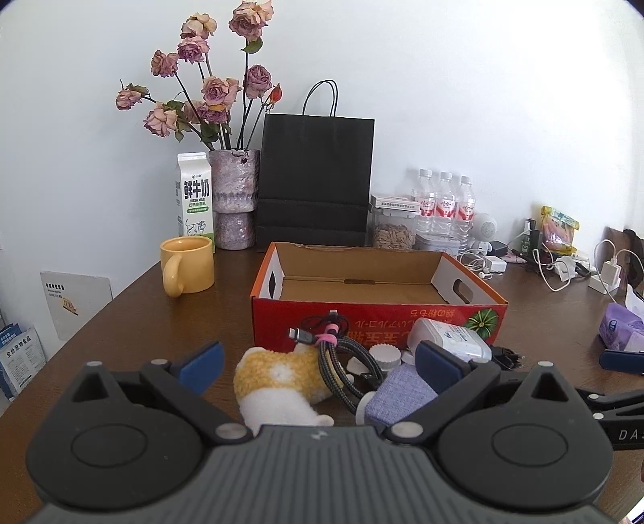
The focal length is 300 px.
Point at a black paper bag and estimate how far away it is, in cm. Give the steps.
Position in the image: (316, 177)
Edge pixels: (260, 162), (371, 169)
Span in pixels = sqrt((371 - 260)^2 + (169 - 162)^2) = 111 px
True span: about 24.8 cm
Depth = focal length * true span / span in pixels = 300 * 24.8 / 111 = 67.0 cm
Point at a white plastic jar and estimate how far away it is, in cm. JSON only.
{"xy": [451, 339], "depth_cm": 28.8}
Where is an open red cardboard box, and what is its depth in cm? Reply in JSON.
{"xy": [495, 300], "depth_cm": 36.3}
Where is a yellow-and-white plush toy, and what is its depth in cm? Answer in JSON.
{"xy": [278, 383], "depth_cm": 22.6}
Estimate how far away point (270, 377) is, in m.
0.23
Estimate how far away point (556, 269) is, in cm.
69.8
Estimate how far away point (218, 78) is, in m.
0.47
